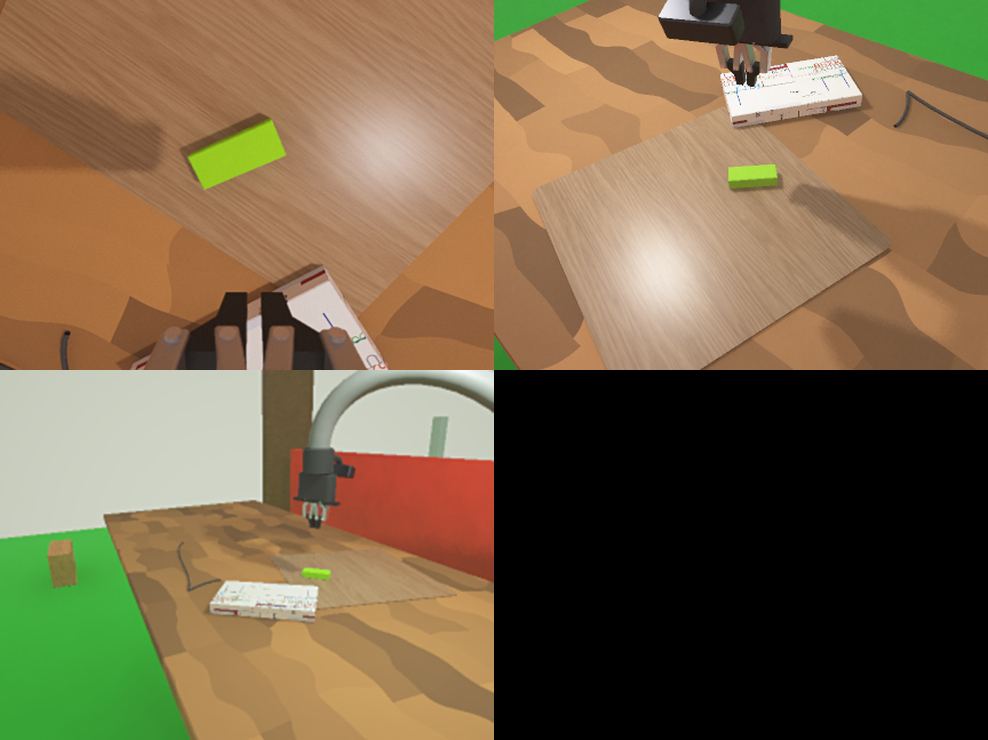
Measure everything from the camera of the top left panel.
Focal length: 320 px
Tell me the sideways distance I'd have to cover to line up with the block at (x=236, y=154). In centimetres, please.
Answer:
1.0 centimetres to the left
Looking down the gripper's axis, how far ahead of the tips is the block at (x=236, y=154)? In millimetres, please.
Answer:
roughly 103 millimetres
